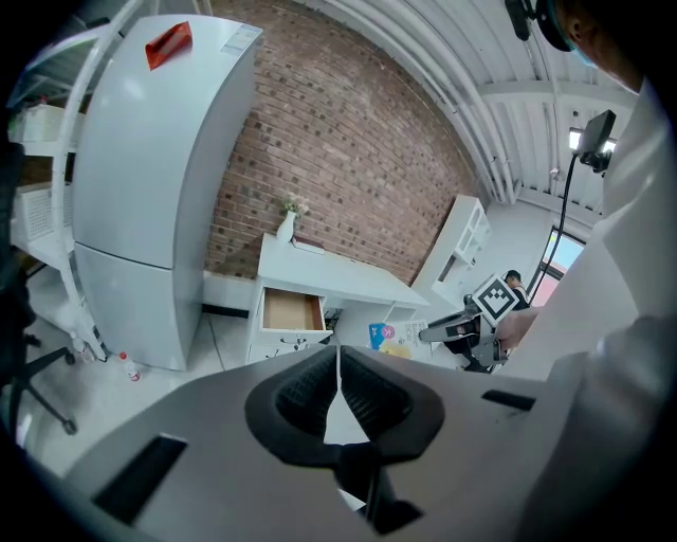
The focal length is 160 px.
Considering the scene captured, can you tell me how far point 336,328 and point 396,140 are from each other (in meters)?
1.972

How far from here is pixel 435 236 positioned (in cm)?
203.0

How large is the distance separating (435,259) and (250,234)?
6.973 ft

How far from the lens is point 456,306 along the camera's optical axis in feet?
5.487

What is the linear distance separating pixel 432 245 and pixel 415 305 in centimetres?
127.5

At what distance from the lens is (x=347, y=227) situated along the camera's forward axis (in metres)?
1.397

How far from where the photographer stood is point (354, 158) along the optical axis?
1.138 meters

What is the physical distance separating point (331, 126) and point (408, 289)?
155.2 centimetres

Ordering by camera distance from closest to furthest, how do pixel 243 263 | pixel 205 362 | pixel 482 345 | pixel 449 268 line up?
pixel 482 345
pixel 205 362
pixel 243 263
pixel 449 268

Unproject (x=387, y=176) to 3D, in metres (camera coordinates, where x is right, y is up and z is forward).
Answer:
(0.434, 0.870, 1.329)

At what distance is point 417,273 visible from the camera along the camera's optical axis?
7.251 feet

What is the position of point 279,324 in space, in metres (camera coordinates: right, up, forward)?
(-0.308, -0.276, 0.754)

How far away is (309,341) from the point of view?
750mm

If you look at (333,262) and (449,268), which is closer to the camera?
(333,262)

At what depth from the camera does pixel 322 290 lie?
77.9 centimetres

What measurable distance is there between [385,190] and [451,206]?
127.1 centimetres

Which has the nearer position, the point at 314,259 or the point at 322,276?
the point at 322,276

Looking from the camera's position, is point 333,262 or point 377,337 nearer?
point 377,337

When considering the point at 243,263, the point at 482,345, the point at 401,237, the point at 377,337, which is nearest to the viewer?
the point at 482,345

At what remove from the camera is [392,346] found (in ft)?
1.051

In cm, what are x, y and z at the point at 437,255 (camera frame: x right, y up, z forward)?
(128.4, 18.9, 193.7)

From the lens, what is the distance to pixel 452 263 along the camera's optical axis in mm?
2480

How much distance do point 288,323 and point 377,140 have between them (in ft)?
5.067
